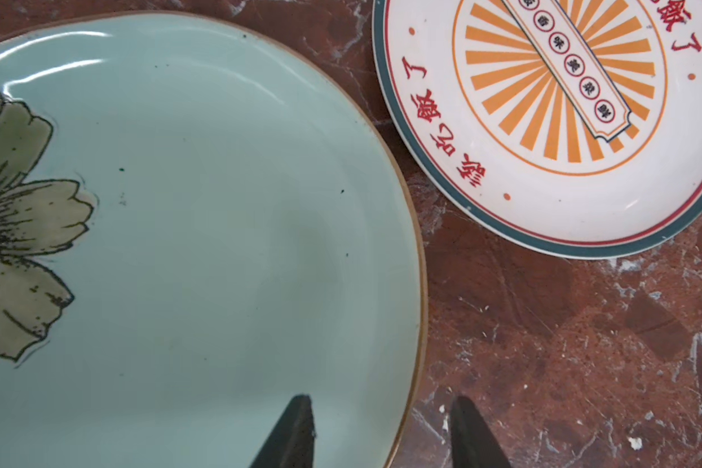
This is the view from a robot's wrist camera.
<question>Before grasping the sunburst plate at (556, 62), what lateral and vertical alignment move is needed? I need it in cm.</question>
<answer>Move 8.2 cm to the right and 6.2 cm up.</answer>
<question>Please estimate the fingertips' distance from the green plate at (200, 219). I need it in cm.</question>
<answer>9.8 cm in a straight line.</answer>
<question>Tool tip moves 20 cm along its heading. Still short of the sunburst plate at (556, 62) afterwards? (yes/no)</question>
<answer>No</answer>
